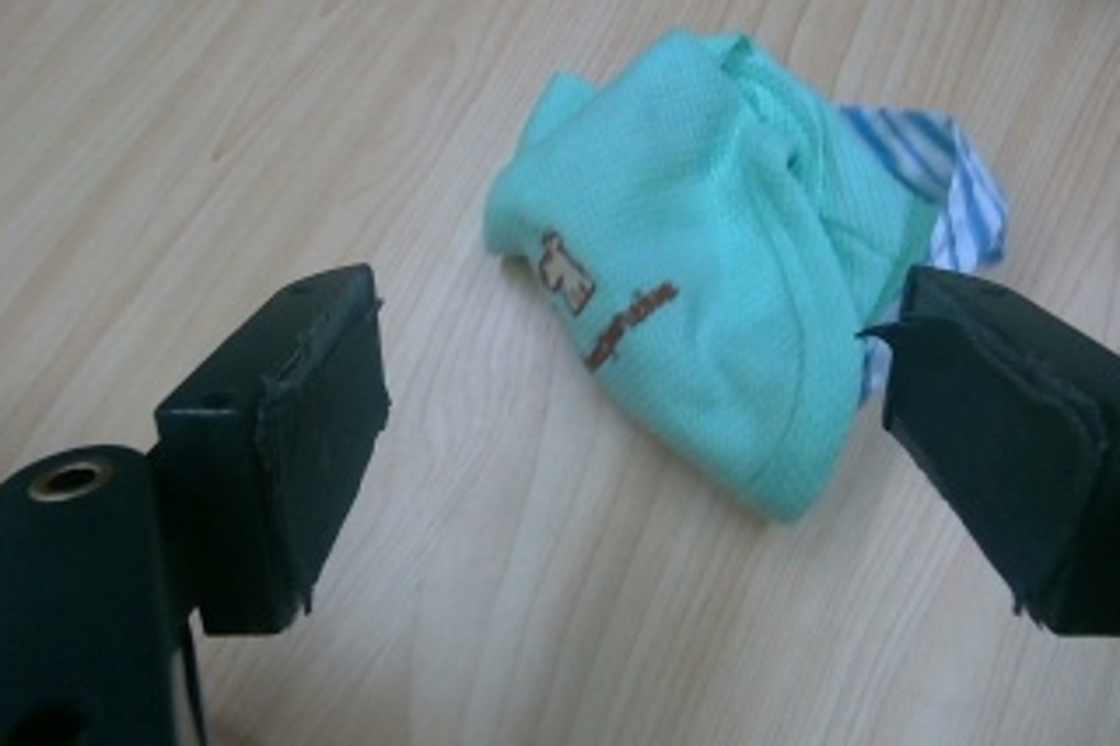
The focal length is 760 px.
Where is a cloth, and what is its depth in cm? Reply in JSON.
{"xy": [694, 257], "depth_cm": 20.0}
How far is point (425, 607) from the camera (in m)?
0.216
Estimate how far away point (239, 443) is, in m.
0.070
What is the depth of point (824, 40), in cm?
26.5
